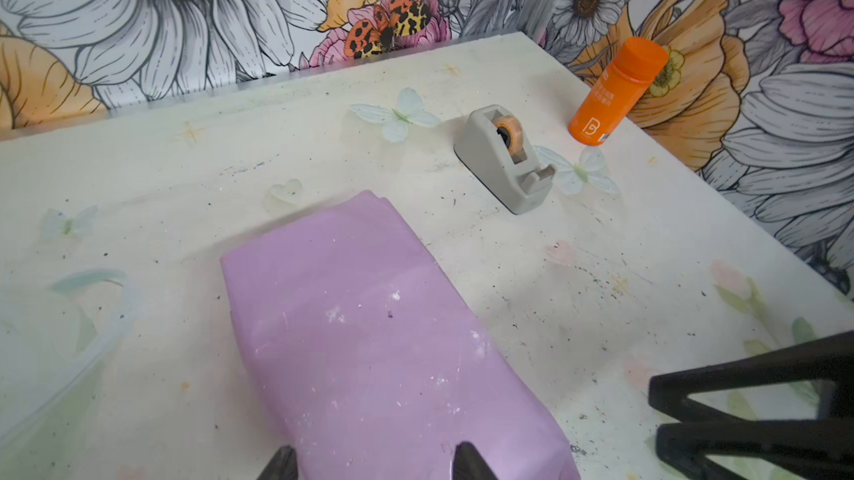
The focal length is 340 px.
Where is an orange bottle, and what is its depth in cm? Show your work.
Location: (628, 75)
Edge pixels: (599, 77), (634, 104)
Size in the image = √((634 - 599)² + (104 - 77)²) = 44 px
Actual size ≈ 5.2 cm
Distance = focal length × actual size / size in the image = 340 × 5.2 / 44 = 40.2 cm
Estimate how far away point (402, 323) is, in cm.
21.4
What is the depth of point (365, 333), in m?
0.208
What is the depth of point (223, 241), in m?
0.319
